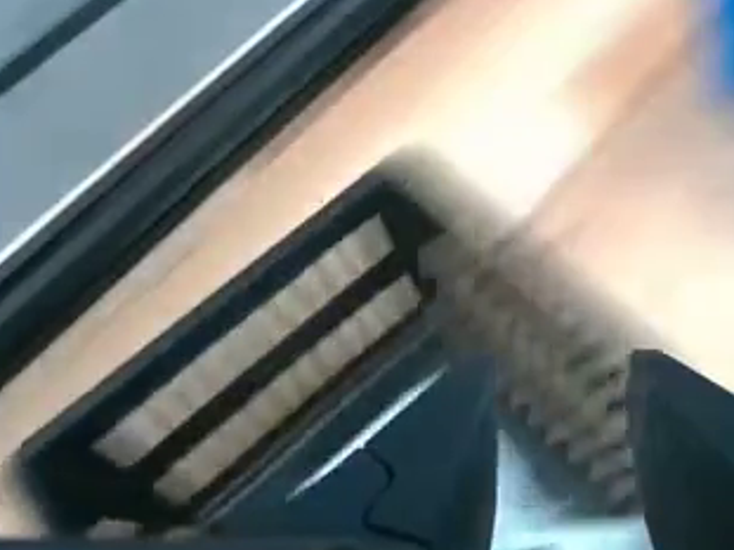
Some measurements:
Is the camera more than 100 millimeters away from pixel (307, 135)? Yes
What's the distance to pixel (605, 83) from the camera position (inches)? 9.8
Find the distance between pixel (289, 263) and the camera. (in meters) 0.188
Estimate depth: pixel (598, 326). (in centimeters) 19.3
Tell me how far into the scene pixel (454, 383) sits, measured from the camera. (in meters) 0.094
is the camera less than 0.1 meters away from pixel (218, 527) No
